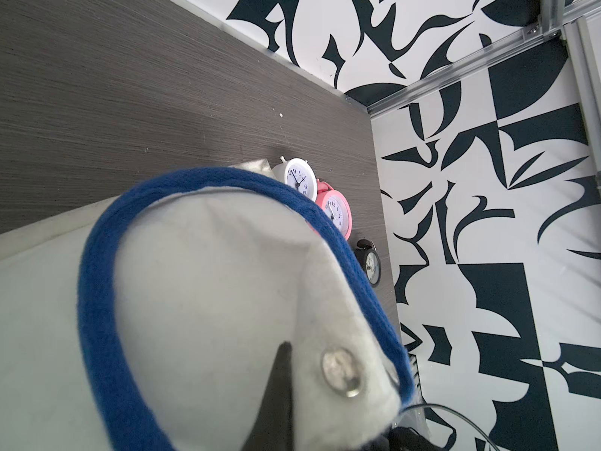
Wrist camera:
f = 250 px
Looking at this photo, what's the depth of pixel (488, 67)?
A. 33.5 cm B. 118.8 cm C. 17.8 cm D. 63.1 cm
D. 63.1 cm
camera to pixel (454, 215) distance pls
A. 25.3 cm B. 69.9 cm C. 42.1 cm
B. 69.9 cm
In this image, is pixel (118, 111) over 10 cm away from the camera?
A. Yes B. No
A. Yes
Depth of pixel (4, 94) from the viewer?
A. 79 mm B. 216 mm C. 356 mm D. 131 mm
B. 216 mm
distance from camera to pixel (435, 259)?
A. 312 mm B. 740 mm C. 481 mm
B. 740 mm
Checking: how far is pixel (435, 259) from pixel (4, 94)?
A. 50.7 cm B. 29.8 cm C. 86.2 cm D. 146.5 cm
C. 86.2 cm
